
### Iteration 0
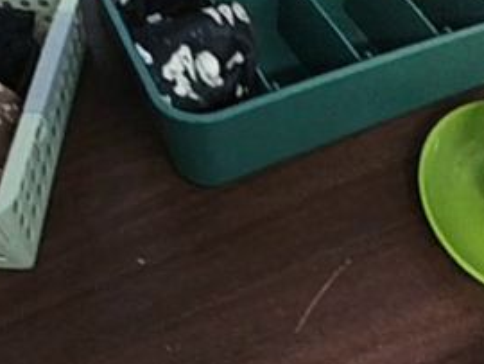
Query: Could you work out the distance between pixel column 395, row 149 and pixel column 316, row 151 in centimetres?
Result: 5.4cm.
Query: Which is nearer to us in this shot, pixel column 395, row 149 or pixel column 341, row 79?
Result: Pixel column 341, row 79.
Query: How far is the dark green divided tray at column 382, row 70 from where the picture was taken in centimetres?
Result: 33.2cm.

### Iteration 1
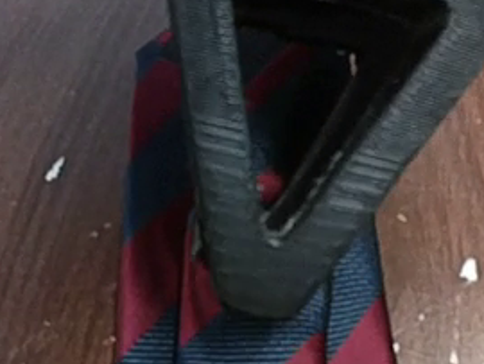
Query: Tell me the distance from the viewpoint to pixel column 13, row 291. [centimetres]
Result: 14.3cm.
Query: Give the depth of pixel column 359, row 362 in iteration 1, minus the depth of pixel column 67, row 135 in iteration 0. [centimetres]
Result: -27.6cm.
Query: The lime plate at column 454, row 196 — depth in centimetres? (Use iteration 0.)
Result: 36.7cm.
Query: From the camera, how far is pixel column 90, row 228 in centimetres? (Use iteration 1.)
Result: 15.5cm.
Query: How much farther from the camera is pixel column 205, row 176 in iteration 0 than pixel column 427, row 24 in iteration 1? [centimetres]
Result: 26.2cm.
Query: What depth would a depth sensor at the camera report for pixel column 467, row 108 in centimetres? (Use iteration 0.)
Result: 38.9cm.
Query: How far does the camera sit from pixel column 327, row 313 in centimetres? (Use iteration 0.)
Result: 33.5cm.
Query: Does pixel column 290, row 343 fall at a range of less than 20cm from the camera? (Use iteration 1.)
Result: Yes.
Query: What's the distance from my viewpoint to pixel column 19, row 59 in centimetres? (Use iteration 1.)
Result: 20.4cm.
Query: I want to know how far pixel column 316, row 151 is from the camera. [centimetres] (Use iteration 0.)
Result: 39.3cm.
